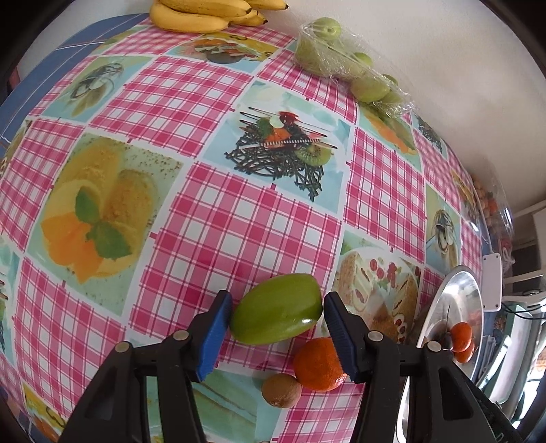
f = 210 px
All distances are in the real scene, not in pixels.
distance from the spot at pixel (455,212) to the spot at pixel (451,274)	163 millimeters
the spot at pixel (323,142) z-depth	181 millimeters
deeper object, the spot at pixel (455,212) vs the spot at pixel (389,322)	the spot at pixel (455,212)
lens-to-spot at pixel (282,170) distance	160 millimeters
depth at the spot at pixel (451,274)	163 millimeters
est. distance the spot at pixel (312,121) to the spot at pixel (389,322)	208 millimeters
